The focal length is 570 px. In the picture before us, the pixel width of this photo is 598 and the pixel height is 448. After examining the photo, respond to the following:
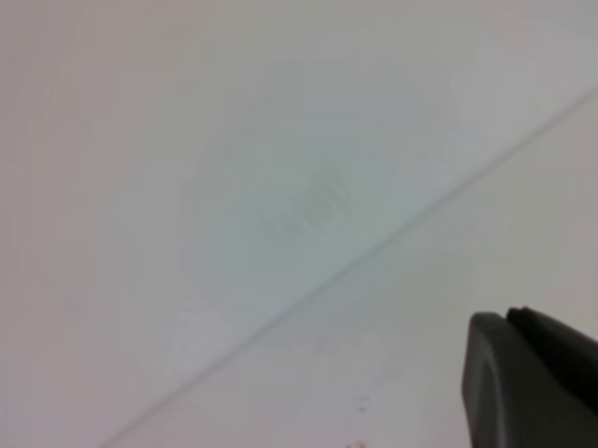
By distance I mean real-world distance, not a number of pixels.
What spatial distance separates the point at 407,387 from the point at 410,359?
0.101 feet

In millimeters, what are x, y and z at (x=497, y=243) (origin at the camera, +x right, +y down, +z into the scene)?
(187, 2, 511)

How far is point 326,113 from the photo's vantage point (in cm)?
52.5

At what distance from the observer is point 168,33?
48.2cm

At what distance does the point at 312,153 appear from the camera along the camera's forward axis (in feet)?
1.751

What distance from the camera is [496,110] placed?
552mm

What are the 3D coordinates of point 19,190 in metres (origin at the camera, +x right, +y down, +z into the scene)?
(-0.234, -0.043, 0.499)

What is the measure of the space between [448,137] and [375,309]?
18.4 centimetres

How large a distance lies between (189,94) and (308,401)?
0.302m

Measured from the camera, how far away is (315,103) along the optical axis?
520 mm

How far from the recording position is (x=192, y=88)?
0.498 m

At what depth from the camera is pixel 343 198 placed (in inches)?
21.71

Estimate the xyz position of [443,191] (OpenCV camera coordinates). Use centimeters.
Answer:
(15.4, -4.9, 56.6)

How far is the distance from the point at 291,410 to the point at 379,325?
0.119m

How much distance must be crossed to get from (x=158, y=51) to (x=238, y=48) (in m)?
0.068

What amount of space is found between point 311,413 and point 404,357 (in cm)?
10.3

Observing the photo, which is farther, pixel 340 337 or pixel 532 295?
pixel 340 337

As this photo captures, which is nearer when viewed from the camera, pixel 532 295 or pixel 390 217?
pixel 532 295

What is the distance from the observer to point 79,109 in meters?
0.487

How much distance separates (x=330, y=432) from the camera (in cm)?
47.8
